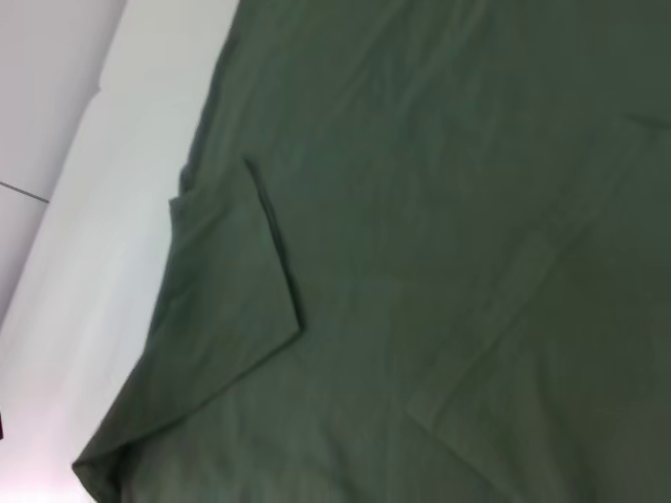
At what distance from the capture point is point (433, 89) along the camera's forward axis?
40.6cm

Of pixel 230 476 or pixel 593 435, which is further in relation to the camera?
pixel 230 476

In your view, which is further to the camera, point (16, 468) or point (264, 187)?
point (16, 468)

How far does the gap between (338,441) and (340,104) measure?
0.241 metres

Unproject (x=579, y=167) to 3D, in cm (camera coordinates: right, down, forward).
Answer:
(11.8, -4.3, 31.7)

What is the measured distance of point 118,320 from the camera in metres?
0.604

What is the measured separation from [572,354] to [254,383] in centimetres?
22.0

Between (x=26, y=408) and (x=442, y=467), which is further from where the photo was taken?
(x=26, y=408)

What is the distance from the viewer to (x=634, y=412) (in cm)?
26.3

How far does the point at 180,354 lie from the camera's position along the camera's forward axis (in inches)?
19.30

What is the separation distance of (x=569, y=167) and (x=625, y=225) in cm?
4.5

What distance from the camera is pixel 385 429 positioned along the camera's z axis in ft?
1.130

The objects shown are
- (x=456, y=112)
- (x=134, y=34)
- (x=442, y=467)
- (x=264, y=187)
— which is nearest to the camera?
(x=442, y=467)

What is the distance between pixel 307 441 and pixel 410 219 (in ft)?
0.480

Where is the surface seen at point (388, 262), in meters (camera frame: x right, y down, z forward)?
(0.028, 0.006, 0.383)

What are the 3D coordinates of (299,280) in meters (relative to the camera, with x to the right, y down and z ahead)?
(-0.029, 0.019, 0.434)

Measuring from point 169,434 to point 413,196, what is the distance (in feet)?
0.845

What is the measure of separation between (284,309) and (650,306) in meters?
0.233

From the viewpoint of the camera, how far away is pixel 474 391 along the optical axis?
0.316m

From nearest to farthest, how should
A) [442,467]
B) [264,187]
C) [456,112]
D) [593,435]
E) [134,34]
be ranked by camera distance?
1. [593,435]
2. [442,467]
3. [456,112]
4. [264,187]
5. [134,34]

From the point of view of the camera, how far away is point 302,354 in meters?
0.407

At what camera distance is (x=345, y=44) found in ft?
1.604

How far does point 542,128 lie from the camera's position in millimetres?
340
